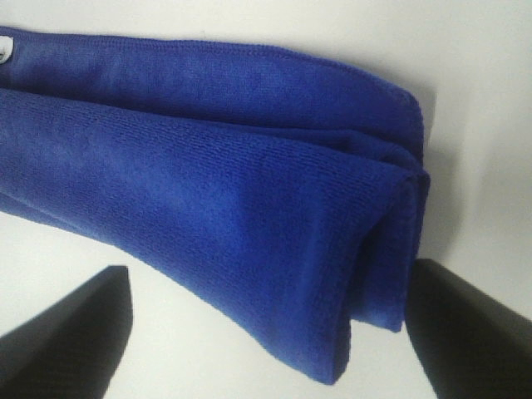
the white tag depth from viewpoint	10 inches.
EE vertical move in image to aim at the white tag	Up.
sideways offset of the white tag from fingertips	Left: 6 inches.
